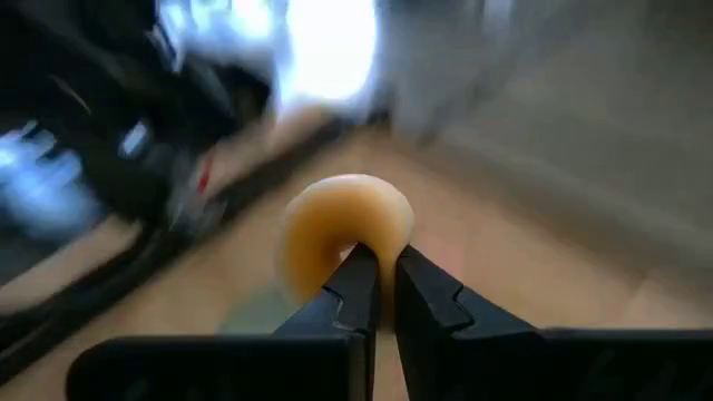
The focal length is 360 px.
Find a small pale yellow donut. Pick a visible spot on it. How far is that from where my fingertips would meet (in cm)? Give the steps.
Where the fingertips would meet: at (390, 261), depth ≈ 10.9 cm
Small pale yellow donut: at (347, 227), depth ≈ 10.0 cm
Ahead = object depth − fingertip depth = 10.0 − 10.9 = -0.9 cm
Right of the fingertips ≈ -1.3 cm
Down from the fingertips ≈ -1.1 cm
Distance = √(ahead² + right² + down²) = √((-0.9)² + (-1.3)² + (-1.1)²) = 1.9 cm
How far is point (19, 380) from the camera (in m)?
0.440
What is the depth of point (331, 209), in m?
0.100
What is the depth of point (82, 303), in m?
0.468
